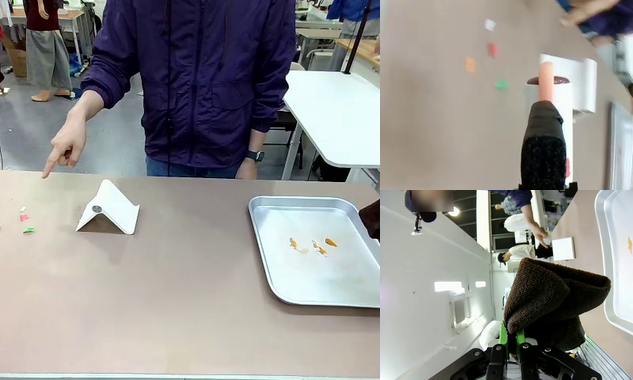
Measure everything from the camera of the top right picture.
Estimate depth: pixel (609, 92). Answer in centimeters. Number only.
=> 94.1
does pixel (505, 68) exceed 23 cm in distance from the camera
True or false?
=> True
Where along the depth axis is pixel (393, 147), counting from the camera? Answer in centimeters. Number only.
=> 29.1
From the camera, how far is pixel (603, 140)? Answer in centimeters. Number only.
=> 85.1
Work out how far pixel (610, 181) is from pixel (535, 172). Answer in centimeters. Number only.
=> 83.7
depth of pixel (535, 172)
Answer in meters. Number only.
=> 0.112
